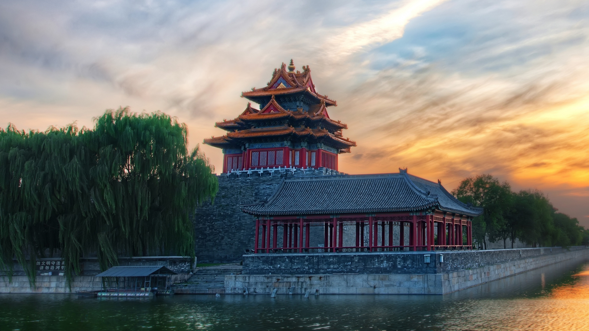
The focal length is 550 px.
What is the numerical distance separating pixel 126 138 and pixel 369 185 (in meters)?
14.6

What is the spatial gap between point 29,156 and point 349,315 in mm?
21131

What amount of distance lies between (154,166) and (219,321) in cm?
1442

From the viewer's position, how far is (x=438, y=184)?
125 feet

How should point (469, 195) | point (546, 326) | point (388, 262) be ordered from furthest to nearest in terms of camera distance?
point (469, 195)
point (388, 262)
point (546, 326)

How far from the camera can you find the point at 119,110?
107 ft

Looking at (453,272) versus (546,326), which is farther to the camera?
(453,272)

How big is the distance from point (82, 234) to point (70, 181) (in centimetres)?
311

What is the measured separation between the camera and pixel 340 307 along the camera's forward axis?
24.0 meters

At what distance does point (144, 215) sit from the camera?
31.8 metres

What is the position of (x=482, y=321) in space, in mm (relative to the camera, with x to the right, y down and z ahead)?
(6910, 5728, 20312)

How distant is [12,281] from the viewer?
106 ft

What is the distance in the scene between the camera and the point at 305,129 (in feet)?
162

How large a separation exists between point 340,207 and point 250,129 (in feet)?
70.3

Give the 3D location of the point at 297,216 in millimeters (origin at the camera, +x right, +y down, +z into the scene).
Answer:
(167, 2965, 32062)

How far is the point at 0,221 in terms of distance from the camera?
101 feet

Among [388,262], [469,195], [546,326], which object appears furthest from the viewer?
[469,195]

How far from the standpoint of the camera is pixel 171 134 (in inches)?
1331

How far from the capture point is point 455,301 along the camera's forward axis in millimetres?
25312

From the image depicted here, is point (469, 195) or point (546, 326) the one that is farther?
point (469, 195)

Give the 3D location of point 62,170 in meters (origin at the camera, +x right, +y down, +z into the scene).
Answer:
(-12.79, 0.26, 30.58)

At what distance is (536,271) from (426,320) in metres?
34.1

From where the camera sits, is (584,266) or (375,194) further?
(584,266)
